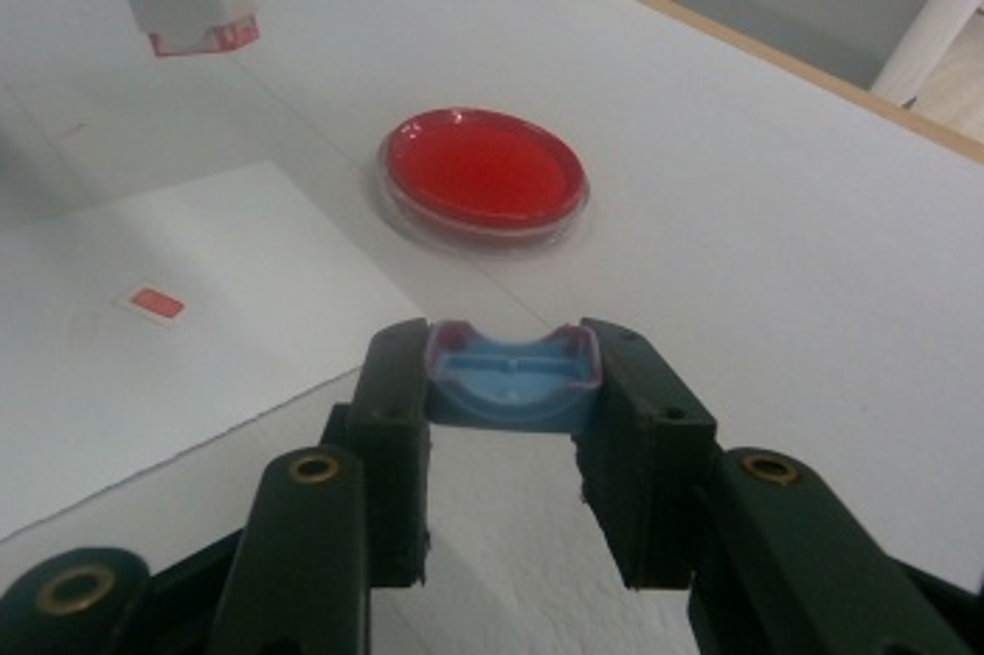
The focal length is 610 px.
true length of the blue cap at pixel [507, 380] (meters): 0.023
